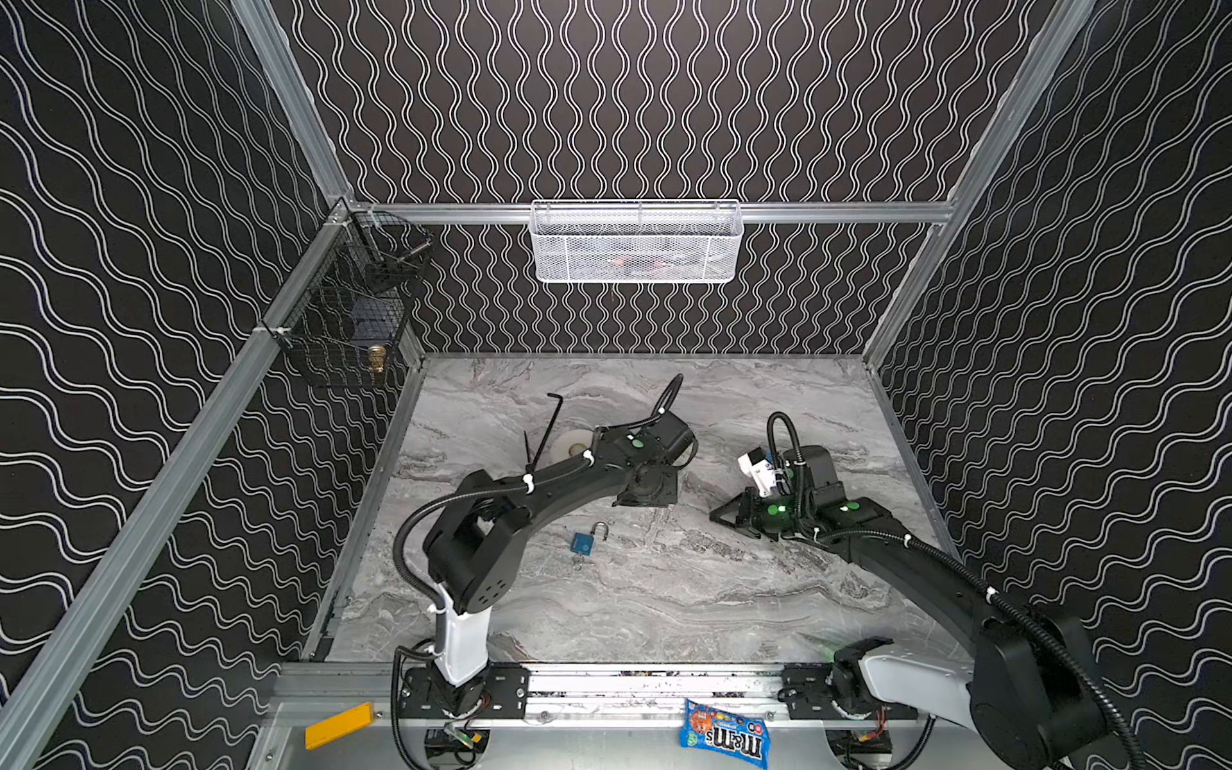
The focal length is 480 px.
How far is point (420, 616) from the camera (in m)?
0.833
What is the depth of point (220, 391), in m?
0.638
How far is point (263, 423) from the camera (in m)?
0.735
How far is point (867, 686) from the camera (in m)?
0.643
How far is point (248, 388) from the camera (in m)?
0.663
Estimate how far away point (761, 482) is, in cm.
77.8
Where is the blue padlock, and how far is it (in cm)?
(581, 543), 90.9 cm
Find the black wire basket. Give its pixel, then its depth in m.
(351, 317), 0.925 m
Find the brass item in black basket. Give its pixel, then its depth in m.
(375, 351), 0.824 m
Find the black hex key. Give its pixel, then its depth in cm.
(553, 418), 109.8 cm
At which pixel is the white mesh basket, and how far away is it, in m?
(677, 247), 0.958 m
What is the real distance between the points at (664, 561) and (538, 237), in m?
0.638
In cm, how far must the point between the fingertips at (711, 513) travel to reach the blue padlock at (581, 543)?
25.5
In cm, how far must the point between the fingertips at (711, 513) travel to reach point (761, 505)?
11.2
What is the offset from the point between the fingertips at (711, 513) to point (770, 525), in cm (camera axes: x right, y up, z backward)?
7.2, 0.3, 9.7
